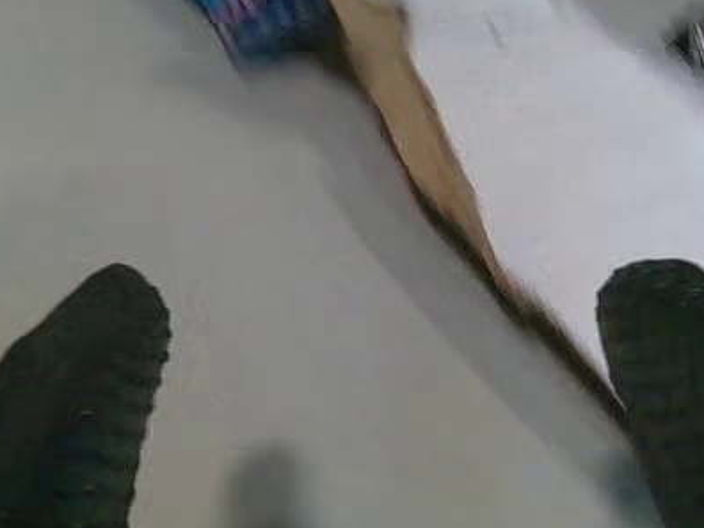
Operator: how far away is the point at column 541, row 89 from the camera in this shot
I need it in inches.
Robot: 9.0 inches
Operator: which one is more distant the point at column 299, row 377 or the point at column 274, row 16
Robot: the point at column 274, row 16
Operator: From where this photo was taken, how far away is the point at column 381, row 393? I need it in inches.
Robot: 6.1 inches
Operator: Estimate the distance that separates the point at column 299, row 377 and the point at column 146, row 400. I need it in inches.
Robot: 2.6 inches
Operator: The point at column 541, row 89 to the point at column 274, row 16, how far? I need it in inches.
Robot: 3.6 inches
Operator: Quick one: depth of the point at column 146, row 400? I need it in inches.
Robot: 3.6 inches
